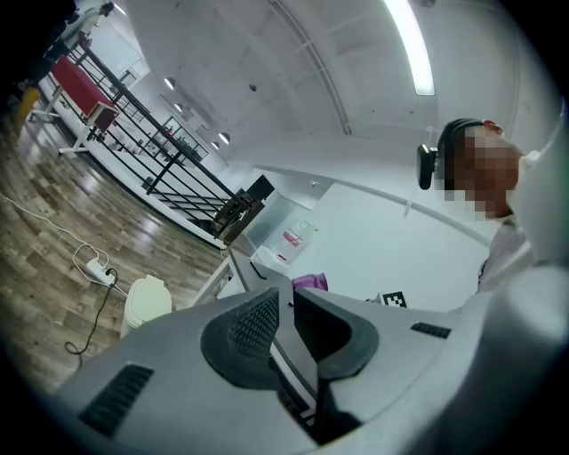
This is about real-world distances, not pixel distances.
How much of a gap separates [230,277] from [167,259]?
773 mm

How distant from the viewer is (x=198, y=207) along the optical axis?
124.27 inches

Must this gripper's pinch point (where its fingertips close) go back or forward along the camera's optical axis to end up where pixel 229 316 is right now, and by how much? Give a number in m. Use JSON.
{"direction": "back", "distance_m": 0.047}

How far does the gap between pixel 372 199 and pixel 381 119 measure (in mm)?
1520

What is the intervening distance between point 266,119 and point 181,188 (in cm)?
315.7

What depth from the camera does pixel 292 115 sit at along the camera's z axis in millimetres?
2923

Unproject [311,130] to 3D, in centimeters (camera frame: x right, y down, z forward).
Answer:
(67.9, -234.7, 299.6)

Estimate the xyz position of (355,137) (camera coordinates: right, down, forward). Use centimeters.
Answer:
(131.1, -159.6, 210.4)

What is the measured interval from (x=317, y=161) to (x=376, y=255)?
1854mm

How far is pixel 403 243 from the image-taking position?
0.973m

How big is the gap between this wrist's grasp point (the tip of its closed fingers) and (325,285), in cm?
21.0

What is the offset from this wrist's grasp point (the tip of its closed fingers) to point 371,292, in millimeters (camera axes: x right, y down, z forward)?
(699, 523, 813)

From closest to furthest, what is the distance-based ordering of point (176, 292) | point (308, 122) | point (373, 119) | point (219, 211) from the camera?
point (176, 292)
point (373, 119)
point (308, 122)
point (219, 211)

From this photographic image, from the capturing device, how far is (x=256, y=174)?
15.452ft

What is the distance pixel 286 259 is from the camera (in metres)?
1.340

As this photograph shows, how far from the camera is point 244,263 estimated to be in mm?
861

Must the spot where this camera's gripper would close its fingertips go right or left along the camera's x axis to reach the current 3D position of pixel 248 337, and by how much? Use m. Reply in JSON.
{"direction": "left", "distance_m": 0.031}

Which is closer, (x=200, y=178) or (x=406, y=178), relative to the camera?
(x=406, y=178)

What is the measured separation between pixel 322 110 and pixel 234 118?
356.8 centimetres

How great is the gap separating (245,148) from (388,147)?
17.043 feet

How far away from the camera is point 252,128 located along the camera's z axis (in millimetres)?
4166

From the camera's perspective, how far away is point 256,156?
13.374 feet

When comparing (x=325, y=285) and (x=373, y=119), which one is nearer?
(x=325, y=285)

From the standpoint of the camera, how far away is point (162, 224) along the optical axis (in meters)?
1.527

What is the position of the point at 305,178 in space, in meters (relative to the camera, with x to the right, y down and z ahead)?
(0.385, -0.834, 2.438)

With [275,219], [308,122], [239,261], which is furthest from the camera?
[275,219]
